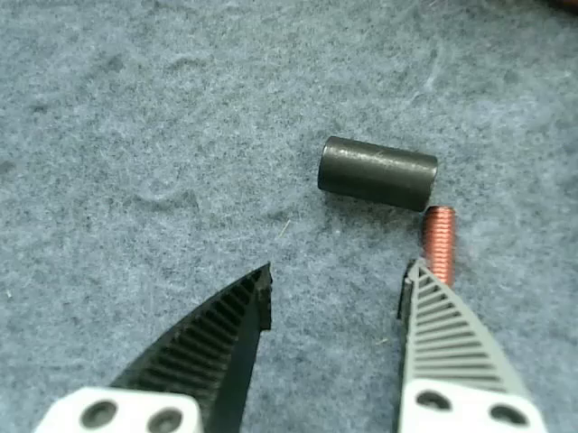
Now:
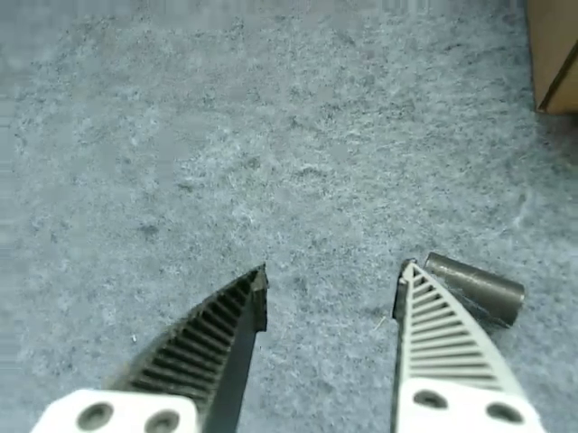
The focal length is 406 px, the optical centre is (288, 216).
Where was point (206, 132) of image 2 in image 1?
[52, 34]
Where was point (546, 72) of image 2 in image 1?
out of view
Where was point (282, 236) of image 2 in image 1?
[162, 148]
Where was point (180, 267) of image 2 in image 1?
[48, 204]
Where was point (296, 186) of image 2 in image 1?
[171, 83]
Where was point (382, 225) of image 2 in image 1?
[277, 115]
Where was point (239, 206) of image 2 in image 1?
[106, 119]
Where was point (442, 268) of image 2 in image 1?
[343, 152]
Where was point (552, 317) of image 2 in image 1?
[473, 188]
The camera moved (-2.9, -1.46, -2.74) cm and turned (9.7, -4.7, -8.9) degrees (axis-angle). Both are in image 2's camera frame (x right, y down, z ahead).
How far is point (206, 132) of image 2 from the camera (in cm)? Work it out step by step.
In image 1: (52, 34)
Lens distortion: small
With the camera's turn undone = (52, 34) rotated by (-9.7, 4.7, 8.9) degrees = (130, 89)
Parallax in x = 130 - 206 = -76 px
Pixels from centre = 130 - 288 = -158 px
Depth = (focal length * move right - pixels from centre * move ahead) / parallax = (406 * (-2.9) - (-158) * (-2.74)) / (-76) = (-1177.4 - 432.92) / (-76) = -1610.32 / (-76) = 21.2 cm
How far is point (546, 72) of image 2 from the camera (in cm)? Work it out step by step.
In image 1: out of view, so can't triangulate
Depth by eye ~ 16.6 cm
